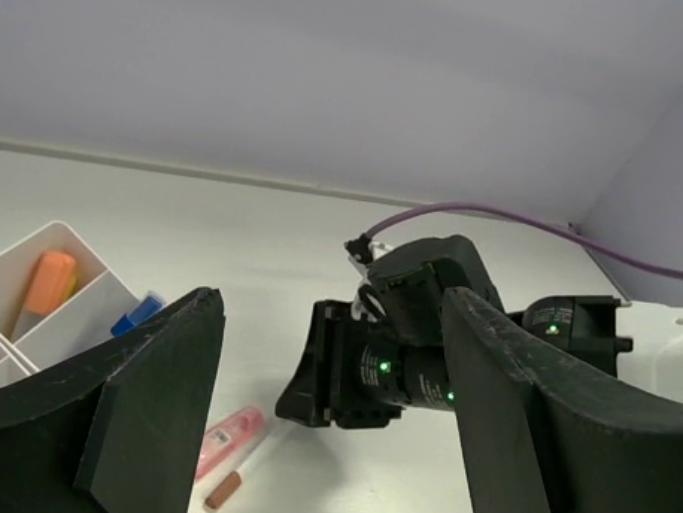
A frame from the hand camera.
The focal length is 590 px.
If a cloth is pulled across the picture starting from the left edge, which gets covered first: the pink marker at pixel (237, 430) or the highlighter at pixel (52, 281)?

The highlighter.

To centre the pink marker at pixel (237, 430) by trimming the frame, which side should I trim, right or left?

Right.

